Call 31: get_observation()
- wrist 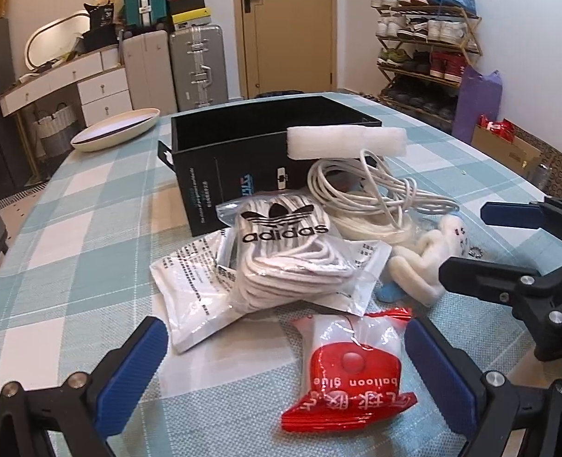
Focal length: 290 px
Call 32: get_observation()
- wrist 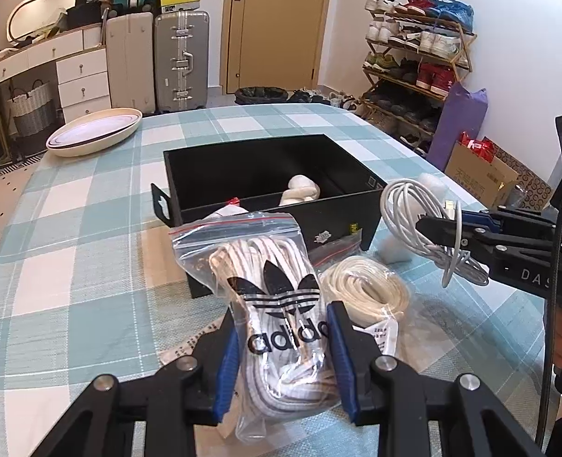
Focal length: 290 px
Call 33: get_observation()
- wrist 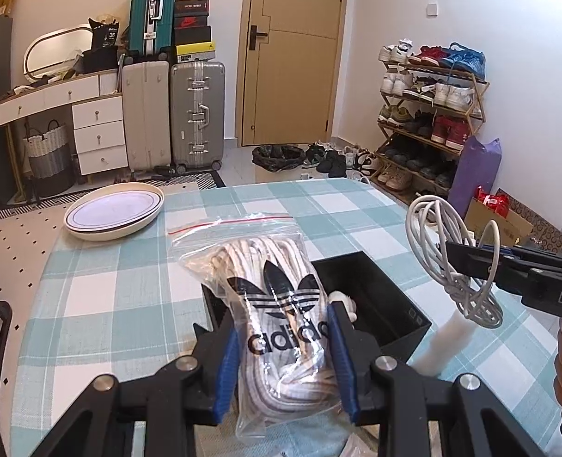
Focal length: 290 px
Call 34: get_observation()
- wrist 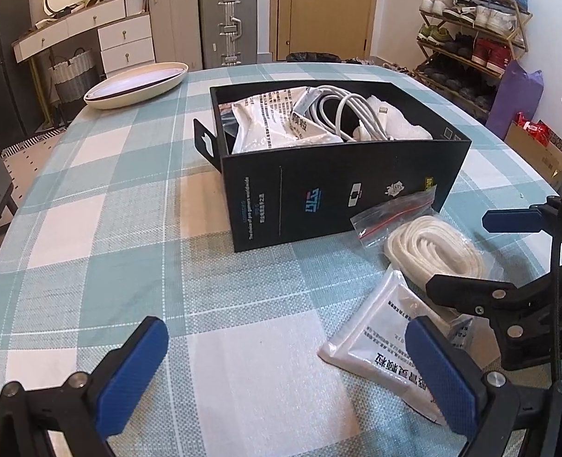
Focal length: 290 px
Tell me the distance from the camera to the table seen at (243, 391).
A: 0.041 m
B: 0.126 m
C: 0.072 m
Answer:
B
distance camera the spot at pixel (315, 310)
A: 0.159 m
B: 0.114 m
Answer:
A
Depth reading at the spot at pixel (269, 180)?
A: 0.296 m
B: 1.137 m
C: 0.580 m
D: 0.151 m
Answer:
D
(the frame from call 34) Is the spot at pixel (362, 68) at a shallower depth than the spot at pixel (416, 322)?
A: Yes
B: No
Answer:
B
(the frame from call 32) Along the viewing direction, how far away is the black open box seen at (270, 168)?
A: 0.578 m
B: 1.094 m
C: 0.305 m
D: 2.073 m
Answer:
C
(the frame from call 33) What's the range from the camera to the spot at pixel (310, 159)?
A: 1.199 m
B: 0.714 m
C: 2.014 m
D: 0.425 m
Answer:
C
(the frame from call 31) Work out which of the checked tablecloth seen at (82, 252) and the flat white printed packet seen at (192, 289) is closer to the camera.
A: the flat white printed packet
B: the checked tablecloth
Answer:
A
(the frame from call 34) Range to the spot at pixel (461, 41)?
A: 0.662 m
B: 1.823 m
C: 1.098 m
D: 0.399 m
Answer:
C
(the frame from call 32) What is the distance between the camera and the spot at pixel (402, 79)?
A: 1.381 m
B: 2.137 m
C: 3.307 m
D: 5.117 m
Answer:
A
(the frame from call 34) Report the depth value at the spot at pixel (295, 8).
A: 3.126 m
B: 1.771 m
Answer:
B
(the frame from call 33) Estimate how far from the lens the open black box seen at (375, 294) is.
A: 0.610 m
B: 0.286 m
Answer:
B
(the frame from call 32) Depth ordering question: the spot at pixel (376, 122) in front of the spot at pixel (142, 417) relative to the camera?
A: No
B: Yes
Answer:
A
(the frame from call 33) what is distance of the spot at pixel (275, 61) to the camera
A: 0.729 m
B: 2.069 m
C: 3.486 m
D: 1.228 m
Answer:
B
